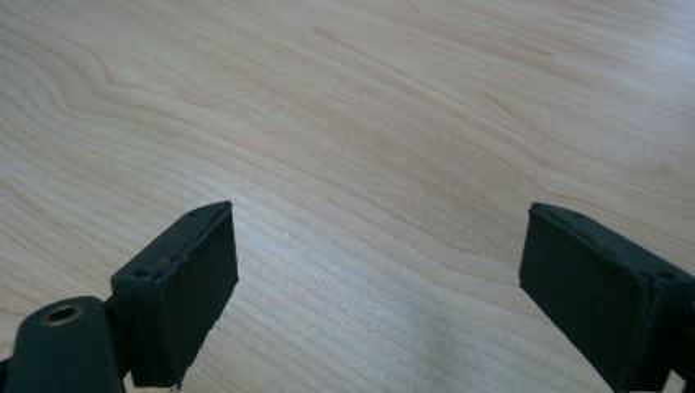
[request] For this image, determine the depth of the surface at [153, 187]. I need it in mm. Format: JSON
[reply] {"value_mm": 169}
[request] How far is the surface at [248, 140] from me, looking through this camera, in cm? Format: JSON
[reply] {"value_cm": 18.5}
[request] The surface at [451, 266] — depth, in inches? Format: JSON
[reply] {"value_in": 5.9}
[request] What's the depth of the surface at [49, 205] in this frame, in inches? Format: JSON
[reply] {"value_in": 6.4}
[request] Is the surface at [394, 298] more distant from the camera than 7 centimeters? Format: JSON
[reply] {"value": true}
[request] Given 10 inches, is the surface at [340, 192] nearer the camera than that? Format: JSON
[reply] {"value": true}
